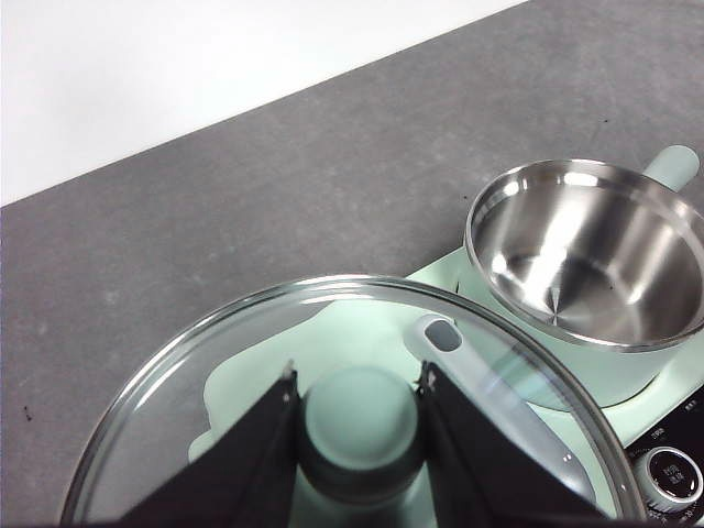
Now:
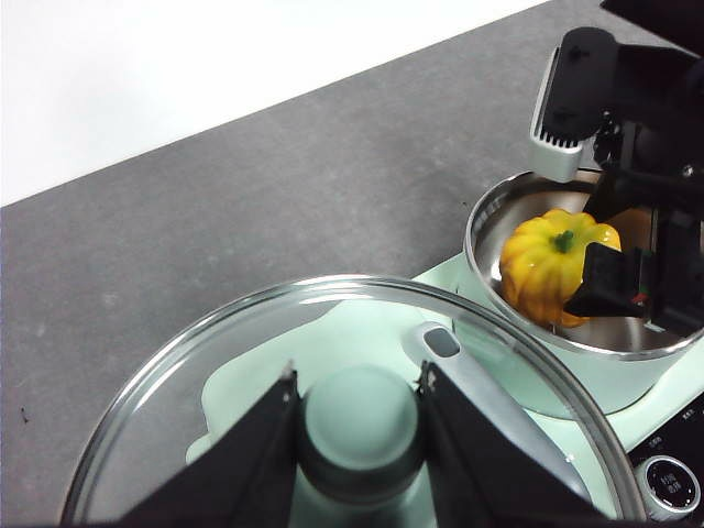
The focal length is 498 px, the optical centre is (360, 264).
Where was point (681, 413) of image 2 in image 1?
[683, 404]
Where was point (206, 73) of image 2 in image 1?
[204, 69]
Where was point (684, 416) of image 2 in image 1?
[687, 407]
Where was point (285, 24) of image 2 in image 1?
[283, 19]
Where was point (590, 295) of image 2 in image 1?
moved
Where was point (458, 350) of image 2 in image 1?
[459, 343]
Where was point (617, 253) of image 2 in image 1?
moved
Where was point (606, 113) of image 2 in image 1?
moved
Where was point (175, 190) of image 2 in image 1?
[175, 188]
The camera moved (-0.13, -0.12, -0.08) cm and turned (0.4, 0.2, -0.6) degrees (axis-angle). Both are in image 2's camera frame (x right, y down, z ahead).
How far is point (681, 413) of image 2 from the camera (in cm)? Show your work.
Same point in image 1: (683, 404)
Lens distortion: small
With the camera's turn undone = (683, 404) rotated by (-0.4, -0.2, 0.6) degrees = (680, 411)
Disparity in y = 411 − 413 = -2 px, too small to triangulate
Depth by eye ≈ 33.8 cm
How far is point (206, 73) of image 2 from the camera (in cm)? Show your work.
Same point in image 1: (204, 69)
Lens distortion: small
With the camera's turn undone = (204, 69) rotated by (-0.4, -0.2, 0.6) degrees = (205, 71)
Disparity in y = 71 − 73 = -2 px, too small to triangulate
Depth by eye ≈ 59.0 cm
